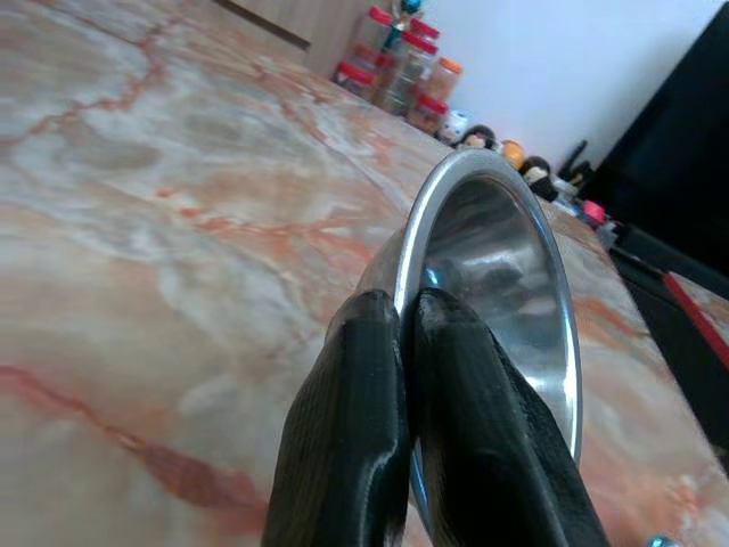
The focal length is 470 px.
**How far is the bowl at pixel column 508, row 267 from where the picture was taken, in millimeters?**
184

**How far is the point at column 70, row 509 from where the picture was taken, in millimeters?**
149

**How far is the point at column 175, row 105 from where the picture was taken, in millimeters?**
437

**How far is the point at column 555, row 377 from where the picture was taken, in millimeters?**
183

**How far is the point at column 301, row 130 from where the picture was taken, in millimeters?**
535

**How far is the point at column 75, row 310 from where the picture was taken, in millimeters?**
209

